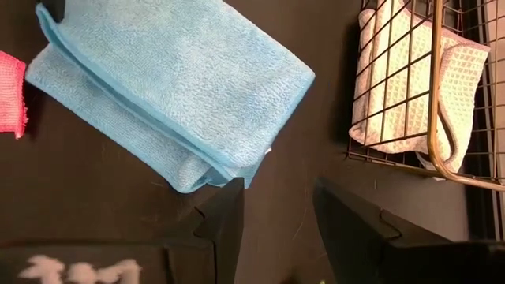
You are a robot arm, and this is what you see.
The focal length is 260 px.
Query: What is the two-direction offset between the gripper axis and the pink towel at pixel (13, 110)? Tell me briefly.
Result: It needs 0.187 meters to the left and 0.013 meters up.
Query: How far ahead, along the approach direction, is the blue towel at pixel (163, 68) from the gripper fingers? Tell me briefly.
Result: Roughly 0.132 meters ahead of the tips.
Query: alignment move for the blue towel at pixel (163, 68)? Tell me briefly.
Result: Shift it 0.088 meters to the left and 0.039 meters up.
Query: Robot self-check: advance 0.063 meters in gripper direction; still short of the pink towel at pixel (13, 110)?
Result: Yes
